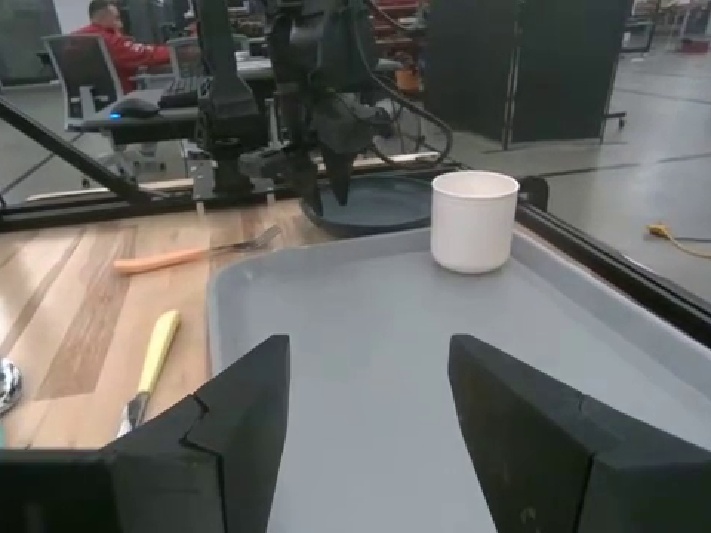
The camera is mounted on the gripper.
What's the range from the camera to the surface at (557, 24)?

3.69 m.

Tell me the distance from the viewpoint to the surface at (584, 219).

2.86 m.

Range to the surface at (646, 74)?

5.42 m.

